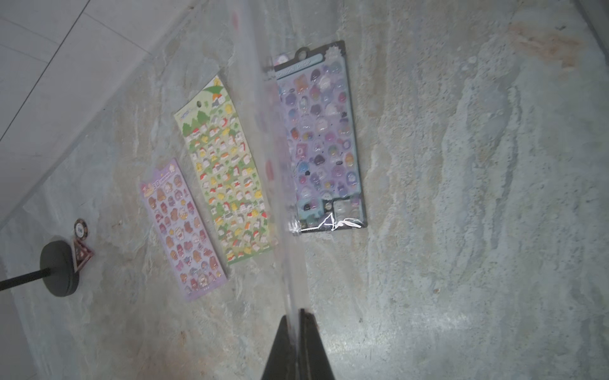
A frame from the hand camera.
Determine whether the spot at pixel (x=206, y=216) or the spot at pixel (x=121, y=240) is closer to the camera.
spot at pixel (x=206, y=216)
Out of the spot at pixel (x=96, y=248) and the spot at pixel (x=249, y=75), which is closer in?
spot at pixel (x=249, y=75)
Guess how far the spot at pixel (x=497, y=250) is from the lens. [mm] Roughly is fine. Just the number.
195
What's the depth to the spot at pixel (x=546, y=29)? [mm] Roughly is fine. Just the number.
175
What's the distance to the spot at pixel (x=277, y=110) from the camera position? [mm] Roughly is fine. Just the number.
262
I'd like to know the distance between the spot at pixel (x=121, y=240) and the spot at pixel (x=96, y=248). [mm] Roughly is fine. Just the number.
81
